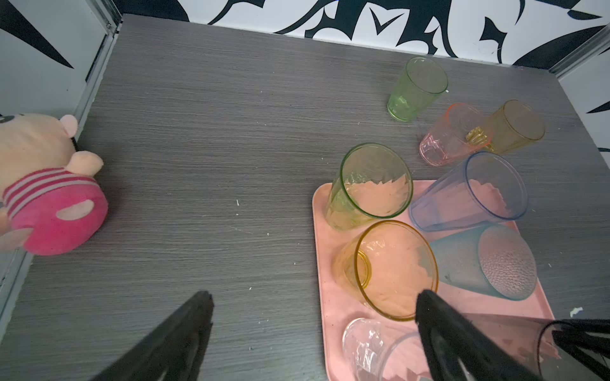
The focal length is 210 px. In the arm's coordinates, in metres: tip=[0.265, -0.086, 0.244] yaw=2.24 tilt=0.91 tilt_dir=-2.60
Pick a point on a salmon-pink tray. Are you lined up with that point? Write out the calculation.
Salmon-pink tray: pixel (342, 308)
Going straight down, the gripper lands at: (283, 294)
Error right in the picture ≈ 0.083 m
Error up in the picture ≈ -0.019 m
Picture right, in the arm's axes = (cos(yaw), sin(yaw)) = (cos(2.24), sin(2.24)) = (-0.620, 0.784)
Picture up, in the arm's axes = (-sin(yaw), cos(yaw)) = (-0.784, -0.620)
Move = error right × picture right + error up × picture up = 0.083 × (-0.620, 0.784) + (-0.019) × (-0.784, -0.620) = (-0.037, 0.077) m
Target = tip + move = (0.265, -0.086) + (-0.037, 0.077) = (0.228, -0.009) m
Distance to move = √((-0.037)² + 0.077²) = 0.085 m
Lined up (within 0.02 m)? 0.085 ≥ 0.02, so no
